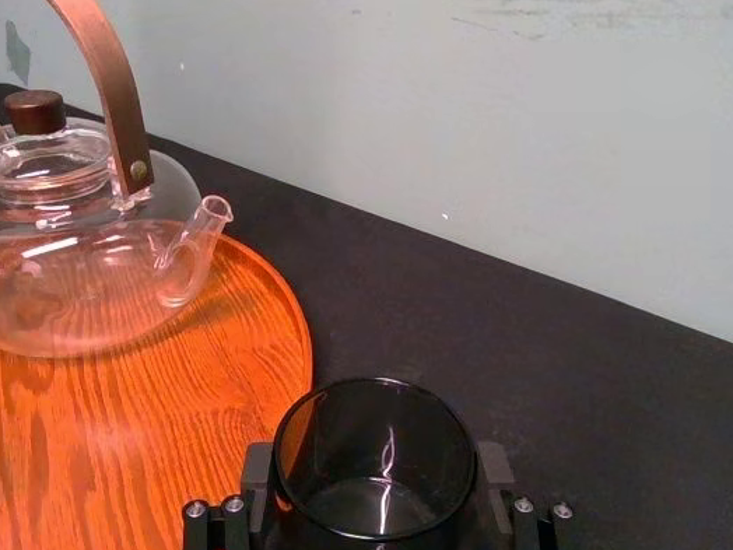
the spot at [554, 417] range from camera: 26.5 cm
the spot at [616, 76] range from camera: 30.6 cm
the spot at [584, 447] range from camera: 25.0 cm
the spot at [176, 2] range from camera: 48.9 cm
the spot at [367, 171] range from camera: 44.1 cm
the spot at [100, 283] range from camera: 26.4 cm
